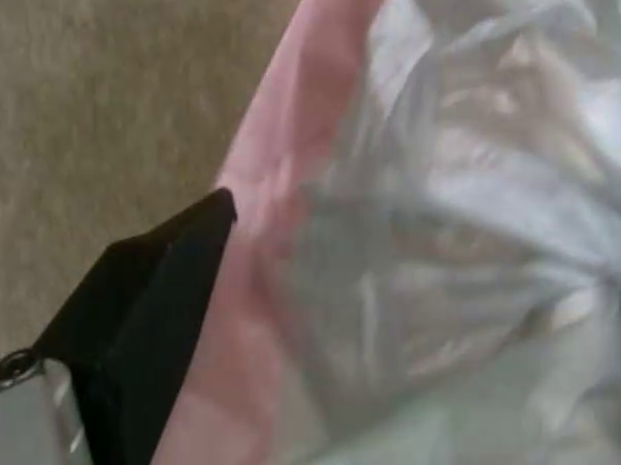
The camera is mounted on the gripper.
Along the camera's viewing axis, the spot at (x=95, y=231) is 13.8 in out.
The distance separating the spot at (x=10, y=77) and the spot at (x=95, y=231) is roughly 4.0 in.
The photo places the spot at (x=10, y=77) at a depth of 14.5 in.
